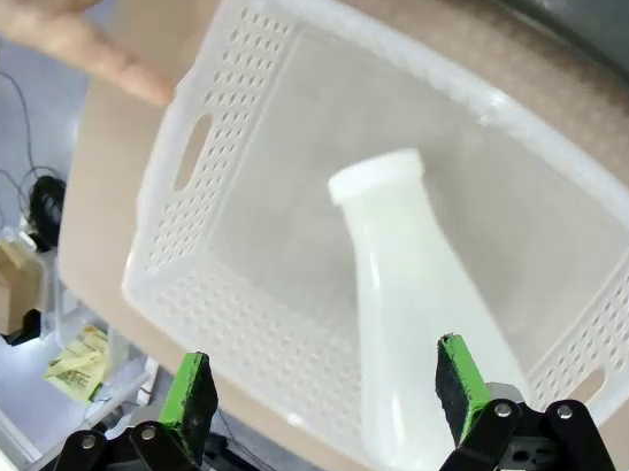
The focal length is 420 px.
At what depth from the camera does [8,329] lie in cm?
144.4

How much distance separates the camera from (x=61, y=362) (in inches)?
58.42

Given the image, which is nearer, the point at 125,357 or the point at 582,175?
the point at 582,175

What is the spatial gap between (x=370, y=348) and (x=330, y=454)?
0.184m

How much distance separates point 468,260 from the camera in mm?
253

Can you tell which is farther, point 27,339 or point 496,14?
point 27,339

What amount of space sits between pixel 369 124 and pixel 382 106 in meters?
0.014

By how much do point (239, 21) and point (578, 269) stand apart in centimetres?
24.8

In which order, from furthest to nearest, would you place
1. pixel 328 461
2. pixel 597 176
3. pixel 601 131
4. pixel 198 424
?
1. pixel 328 461
2. pixel 601 131
3. pixel 597 176
4. pixel 198 424

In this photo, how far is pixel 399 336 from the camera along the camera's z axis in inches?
7.99

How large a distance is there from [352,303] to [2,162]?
2.163m

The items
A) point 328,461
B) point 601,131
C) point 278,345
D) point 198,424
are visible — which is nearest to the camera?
point 198,424

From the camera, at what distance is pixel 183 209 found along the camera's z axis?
0.852 ft

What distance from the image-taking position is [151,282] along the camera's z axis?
0.876ft

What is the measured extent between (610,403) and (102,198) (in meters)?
0.407

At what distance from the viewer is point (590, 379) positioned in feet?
0.812

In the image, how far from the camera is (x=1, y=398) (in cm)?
255.6

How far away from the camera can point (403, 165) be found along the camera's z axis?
0.674 ft

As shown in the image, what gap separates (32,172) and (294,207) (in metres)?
1.873

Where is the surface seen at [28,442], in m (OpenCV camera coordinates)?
(-2.421, 1.759, 2.614)

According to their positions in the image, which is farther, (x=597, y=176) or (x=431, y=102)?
(x=431, y=102)

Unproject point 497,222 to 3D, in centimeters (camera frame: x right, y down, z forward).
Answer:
(11.3, -0.8, 24.1)

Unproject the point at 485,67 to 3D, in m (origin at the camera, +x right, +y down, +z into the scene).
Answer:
(0.100, -0.098, 0.216)
